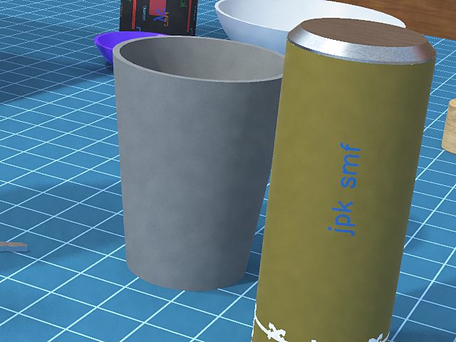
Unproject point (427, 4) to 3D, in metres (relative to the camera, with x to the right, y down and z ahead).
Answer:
(0.607, -0.507, 3.077)

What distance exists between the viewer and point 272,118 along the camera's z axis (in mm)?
430

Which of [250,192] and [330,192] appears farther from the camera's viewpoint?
[250,192]

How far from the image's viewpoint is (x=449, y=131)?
2.215ft

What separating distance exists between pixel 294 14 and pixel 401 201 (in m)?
0.592

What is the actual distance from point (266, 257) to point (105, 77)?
42.4 centimetres

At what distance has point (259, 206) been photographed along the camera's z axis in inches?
17.88

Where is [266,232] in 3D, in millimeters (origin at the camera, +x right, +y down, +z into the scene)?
(15, 23, 378)

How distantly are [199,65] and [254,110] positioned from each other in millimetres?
72

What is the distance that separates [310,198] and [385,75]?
2.01 inches

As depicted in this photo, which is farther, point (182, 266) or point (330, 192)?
point (182, 266)

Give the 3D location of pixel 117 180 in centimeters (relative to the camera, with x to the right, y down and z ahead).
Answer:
(-6.3, 0.5, 57.1)

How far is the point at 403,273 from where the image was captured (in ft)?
1.606

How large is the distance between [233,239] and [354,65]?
0.135 m

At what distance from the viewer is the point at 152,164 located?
428mm

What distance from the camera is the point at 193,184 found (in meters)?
0.426

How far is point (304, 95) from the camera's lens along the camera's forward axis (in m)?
0.347

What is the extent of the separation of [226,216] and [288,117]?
3.66 inches

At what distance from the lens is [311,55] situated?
34.2 cm

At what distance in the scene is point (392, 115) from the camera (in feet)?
1.124

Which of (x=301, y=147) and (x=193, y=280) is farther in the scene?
(x=193, y=280)
